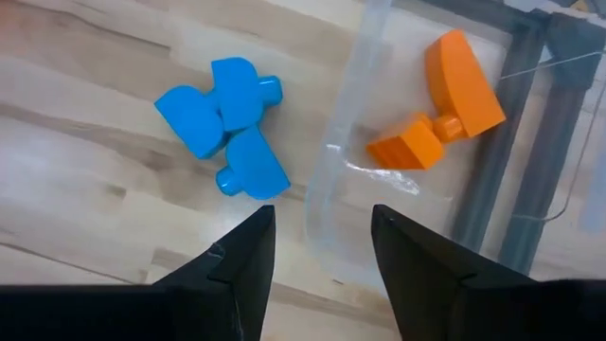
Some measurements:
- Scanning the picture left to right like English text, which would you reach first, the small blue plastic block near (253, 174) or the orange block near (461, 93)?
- The small blue plastic block.
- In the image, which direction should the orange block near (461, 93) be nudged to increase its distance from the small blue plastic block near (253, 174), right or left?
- Right.
